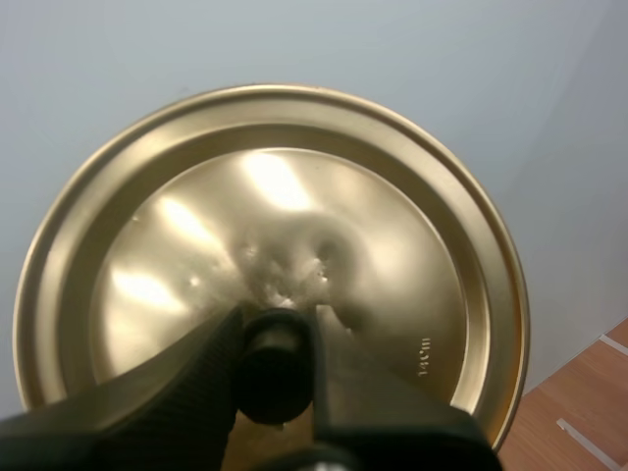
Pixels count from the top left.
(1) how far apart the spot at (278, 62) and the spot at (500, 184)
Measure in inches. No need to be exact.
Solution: 12 in
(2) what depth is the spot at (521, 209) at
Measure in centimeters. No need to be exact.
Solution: 48 cm
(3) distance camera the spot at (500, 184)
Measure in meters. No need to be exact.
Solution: 0.45 m
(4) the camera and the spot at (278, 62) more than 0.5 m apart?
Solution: no
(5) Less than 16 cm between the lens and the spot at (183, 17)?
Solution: no
